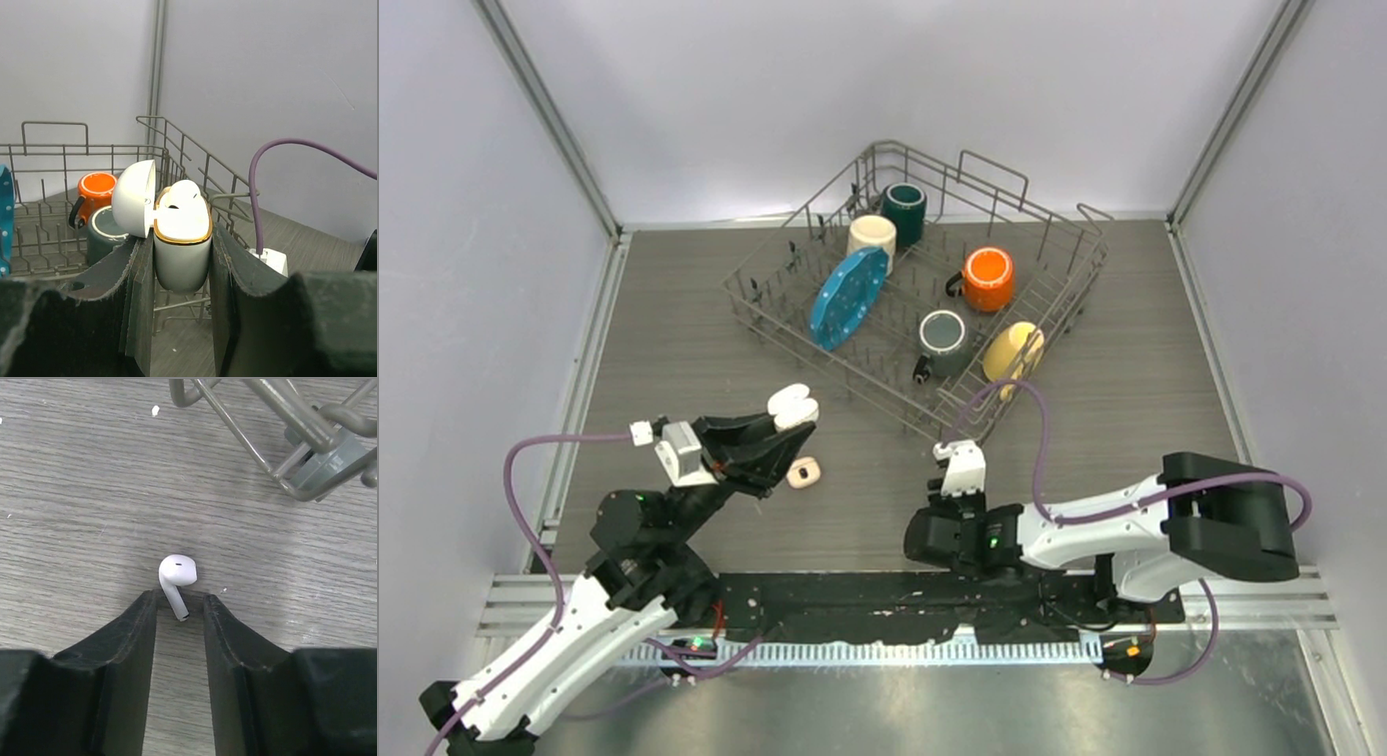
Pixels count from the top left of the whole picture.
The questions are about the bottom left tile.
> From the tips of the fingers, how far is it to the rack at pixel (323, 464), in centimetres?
8.6 centimetres.
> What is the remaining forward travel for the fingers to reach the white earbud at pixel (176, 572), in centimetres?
0.7 centimetres.
